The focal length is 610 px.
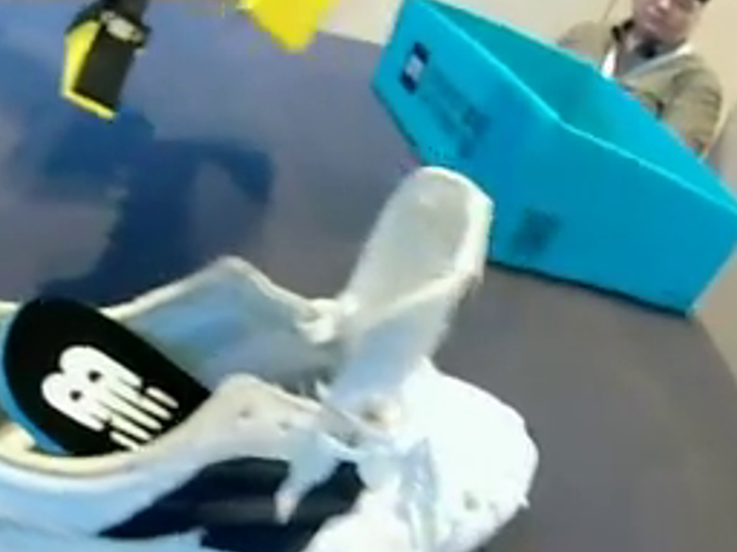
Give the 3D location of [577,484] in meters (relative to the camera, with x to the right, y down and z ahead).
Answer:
(0.139, 0.123, 0.360)

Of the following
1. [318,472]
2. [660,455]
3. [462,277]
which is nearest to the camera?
[462,277]

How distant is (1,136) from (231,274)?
35.4 cm

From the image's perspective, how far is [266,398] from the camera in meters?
0.18

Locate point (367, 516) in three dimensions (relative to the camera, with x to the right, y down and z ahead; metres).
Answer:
(0.001, 0.094, 0.226)

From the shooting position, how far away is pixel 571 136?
448mm

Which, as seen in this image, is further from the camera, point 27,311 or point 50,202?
point 50,202

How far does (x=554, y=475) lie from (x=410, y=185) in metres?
0.23

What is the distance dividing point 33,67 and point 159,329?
1.627ft

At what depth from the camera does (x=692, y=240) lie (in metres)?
0.55

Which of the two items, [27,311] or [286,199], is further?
[286,199]

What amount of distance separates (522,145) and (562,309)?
0.467ft

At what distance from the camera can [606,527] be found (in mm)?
342

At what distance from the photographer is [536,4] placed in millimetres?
2291

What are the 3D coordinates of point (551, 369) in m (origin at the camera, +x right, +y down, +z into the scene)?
(0.138, 0.062, 0.438)

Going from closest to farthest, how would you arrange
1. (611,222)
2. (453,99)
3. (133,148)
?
(133,148), (611,222), (453,99)

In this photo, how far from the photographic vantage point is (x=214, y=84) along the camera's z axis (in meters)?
0.62

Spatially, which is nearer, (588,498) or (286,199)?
(588,498)

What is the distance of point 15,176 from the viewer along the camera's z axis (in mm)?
397

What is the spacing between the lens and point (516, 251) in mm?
517

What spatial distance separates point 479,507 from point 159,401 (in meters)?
0.15

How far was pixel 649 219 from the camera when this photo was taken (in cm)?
52.2
